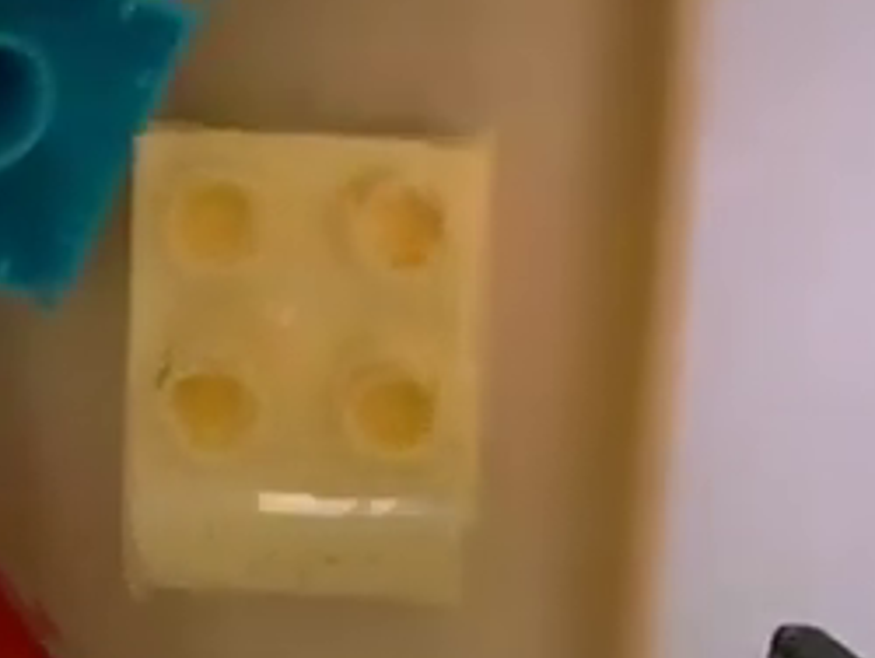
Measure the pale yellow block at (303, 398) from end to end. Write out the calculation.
True span ≈ 4.4 cm
Edge pixels: (297, 589), (313, 137)
Span in the image = √((313 - 297)² + (589 - 137)²) = 452 px
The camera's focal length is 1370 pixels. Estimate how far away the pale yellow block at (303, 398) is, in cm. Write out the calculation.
Distance from the camera = focal length · true span / span in the image = 1370 · 4.4 / 452 = 13.3 cm
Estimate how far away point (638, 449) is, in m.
0.143
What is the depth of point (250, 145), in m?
0.125
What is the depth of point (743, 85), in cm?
14.4
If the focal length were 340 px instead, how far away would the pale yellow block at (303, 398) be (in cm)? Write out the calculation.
Distance from the camera = focal length · true span / span in the image = 340 · 4.4 / 452 = 3.3 cm
